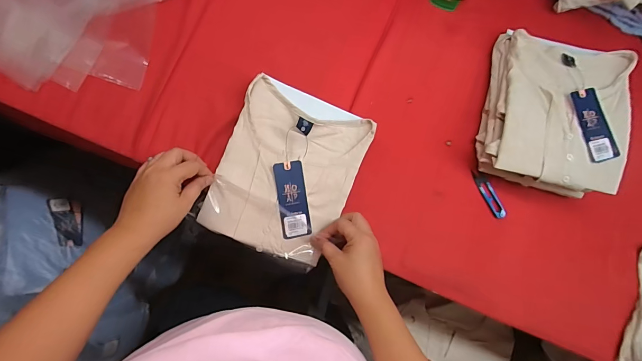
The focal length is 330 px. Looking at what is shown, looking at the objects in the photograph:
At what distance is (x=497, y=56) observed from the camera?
0.601 meters

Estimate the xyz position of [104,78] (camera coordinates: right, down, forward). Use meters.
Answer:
(-0.339, -0.160, 0.524)

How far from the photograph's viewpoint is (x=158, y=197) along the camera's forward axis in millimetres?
430

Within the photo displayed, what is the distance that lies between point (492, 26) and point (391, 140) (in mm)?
289

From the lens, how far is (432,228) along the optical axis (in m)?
0.620

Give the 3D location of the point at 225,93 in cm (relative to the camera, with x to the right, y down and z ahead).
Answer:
(-15.7, -14.3, 55.1)

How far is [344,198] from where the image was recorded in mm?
545

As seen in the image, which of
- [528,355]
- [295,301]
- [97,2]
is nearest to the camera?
[97,2]

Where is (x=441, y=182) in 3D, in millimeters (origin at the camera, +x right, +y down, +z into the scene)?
(223, 3, 616)

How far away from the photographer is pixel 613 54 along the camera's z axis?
58.4 centimetres

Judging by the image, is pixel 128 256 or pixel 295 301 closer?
pixel 128 256

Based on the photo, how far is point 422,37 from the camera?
2.003 feet

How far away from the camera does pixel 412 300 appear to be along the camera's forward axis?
77.7 cm

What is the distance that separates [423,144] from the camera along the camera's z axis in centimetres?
60.6

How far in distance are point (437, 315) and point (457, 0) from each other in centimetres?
67.1

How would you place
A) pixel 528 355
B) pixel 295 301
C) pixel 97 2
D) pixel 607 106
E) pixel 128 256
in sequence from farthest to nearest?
pixel 295 301 → pixel 528 355 → pixel 607 106 → pixel 97 2 → pixel 128 256

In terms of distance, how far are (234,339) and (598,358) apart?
72.5 cm

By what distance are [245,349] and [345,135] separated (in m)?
0.348

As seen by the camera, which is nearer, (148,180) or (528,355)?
(148,180)

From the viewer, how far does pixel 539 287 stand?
0.659 m

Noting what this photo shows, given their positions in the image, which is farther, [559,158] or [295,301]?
[295,301]

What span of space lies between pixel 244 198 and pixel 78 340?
256 mm

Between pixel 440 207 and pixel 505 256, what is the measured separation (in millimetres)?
169
